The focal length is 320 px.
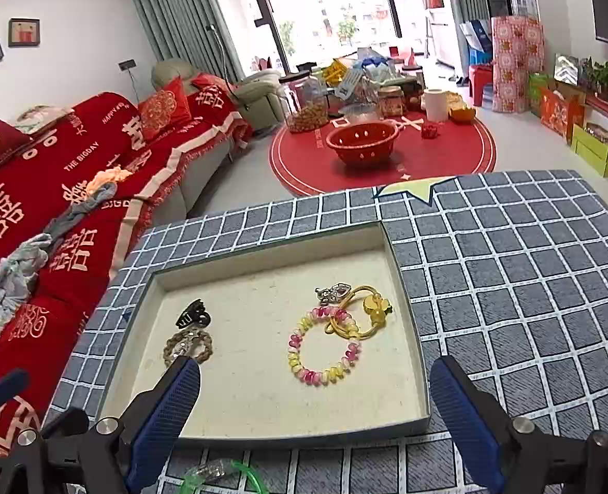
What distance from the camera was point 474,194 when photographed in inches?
14.64

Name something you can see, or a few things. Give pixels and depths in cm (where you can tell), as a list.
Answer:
- tabletop (555, 293): 22.8 cm
- tray (265, 244)

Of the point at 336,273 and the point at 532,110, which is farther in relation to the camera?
the point at 532,110

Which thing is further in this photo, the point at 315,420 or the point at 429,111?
the point at 429,111

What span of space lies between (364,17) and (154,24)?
2.680 metres

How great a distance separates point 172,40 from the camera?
2614 mm

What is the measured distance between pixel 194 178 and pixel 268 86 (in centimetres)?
110.1

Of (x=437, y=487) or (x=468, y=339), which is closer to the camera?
(x=437, y=487)

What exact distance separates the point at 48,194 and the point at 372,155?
1513 mm

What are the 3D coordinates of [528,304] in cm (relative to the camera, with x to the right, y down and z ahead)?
(20.2, 4.8, 23.2)

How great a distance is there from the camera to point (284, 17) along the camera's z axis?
140.24 inches

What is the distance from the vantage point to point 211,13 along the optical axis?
246.9 centimetres

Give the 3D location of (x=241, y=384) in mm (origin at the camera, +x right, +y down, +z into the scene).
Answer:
(-55, 118, 254)

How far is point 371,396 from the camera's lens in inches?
8.56

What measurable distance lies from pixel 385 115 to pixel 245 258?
859mm

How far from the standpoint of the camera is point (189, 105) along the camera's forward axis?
192.6cm

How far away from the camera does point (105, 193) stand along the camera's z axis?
3.750 feet

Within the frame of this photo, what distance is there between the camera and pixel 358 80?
43.21 inches
